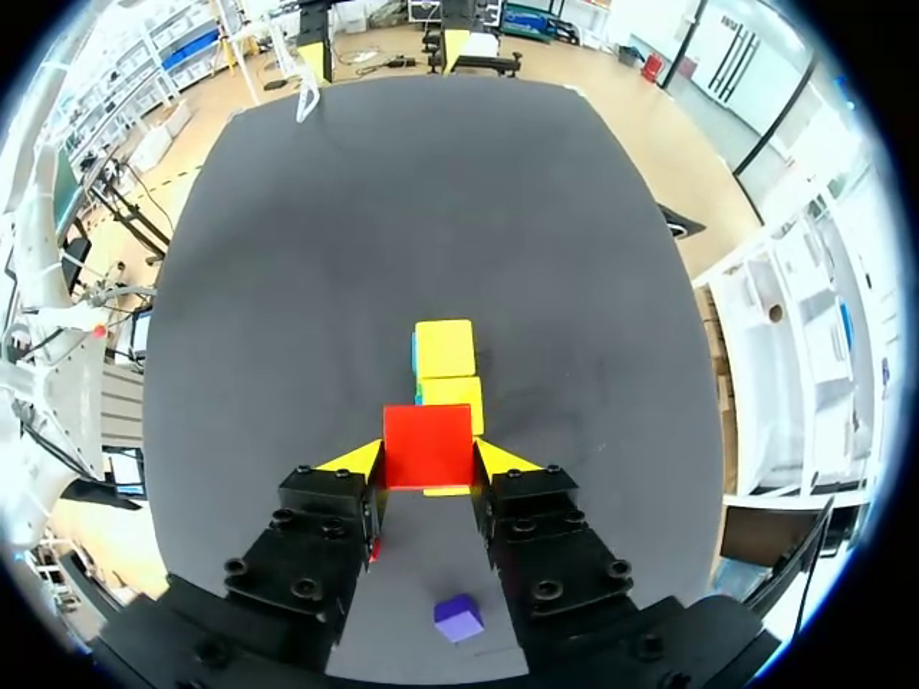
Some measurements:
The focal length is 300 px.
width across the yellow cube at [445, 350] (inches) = 1
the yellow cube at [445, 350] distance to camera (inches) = 6
